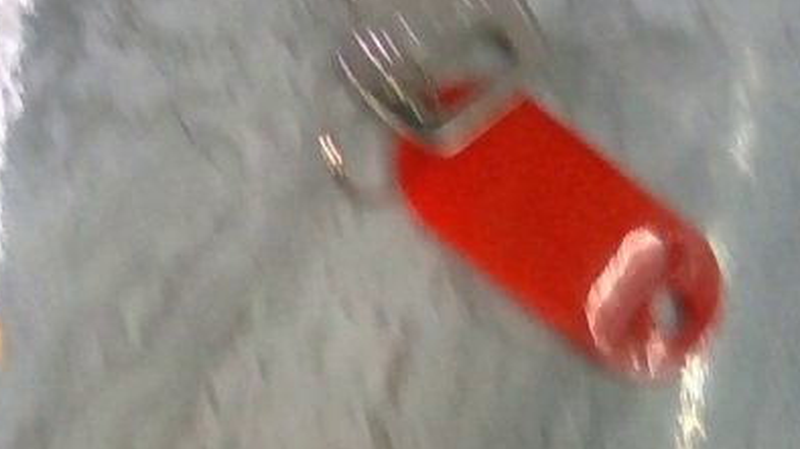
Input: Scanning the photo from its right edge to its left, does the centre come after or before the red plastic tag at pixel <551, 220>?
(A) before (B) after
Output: B
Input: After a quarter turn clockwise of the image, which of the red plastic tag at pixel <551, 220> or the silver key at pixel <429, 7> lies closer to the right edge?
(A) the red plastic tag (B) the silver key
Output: B
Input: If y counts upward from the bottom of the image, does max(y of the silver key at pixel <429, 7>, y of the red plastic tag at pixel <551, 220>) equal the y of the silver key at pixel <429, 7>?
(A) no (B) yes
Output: B
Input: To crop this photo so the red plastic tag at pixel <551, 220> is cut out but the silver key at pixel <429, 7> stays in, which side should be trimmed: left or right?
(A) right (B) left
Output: A
